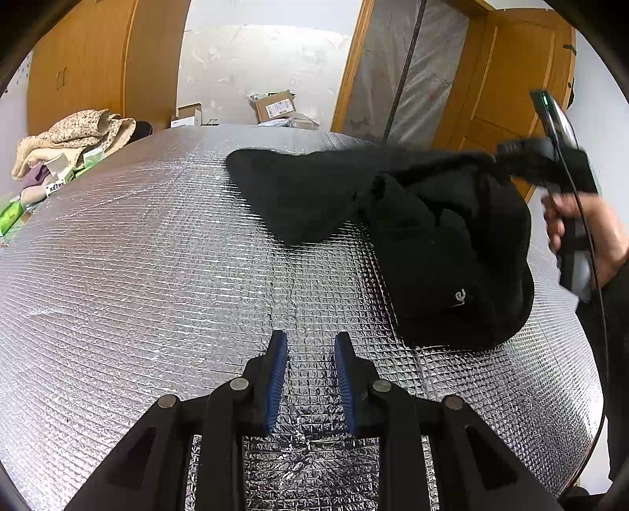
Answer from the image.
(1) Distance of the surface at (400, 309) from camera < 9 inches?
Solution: yes
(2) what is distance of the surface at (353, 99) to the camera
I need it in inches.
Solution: 50.5
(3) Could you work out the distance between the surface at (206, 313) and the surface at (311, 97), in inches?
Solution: 54.1
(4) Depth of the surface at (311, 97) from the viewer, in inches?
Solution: 42.1
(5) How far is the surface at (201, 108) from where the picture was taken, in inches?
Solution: 39.6
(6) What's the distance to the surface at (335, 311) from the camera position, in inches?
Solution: 6.0
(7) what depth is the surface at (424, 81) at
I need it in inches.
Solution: 46.2
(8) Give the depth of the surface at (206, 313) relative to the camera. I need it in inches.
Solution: 5.1
